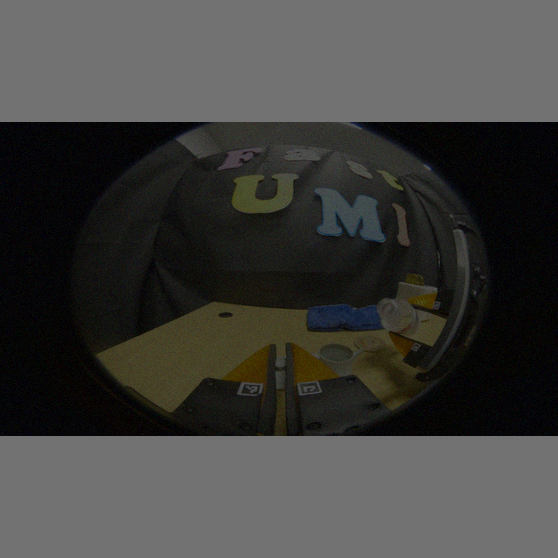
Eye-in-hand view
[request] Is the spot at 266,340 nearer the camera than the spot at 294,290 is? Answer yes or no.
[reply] Yes.
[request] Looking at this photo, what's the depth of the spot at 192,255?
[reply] 58.2 centimetres.
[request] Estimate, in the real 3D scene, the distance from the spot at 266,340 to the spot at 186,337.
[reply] 22.1 centimetres.
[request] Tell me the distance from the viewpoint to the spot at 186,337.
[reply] 29.3 centimetres.
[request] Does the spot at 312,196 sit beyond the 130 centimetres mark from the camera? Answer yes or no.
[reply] No.
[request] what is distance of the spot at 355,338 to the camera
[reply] 33.9 centimetres.
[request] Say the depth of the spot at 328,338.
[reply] 35.4 centimetres.
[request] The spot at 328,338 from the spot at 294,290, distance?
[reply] 31.4 centimetres.
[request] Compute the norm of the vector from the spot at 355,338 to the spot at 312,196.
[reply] 72.6 centimetres.
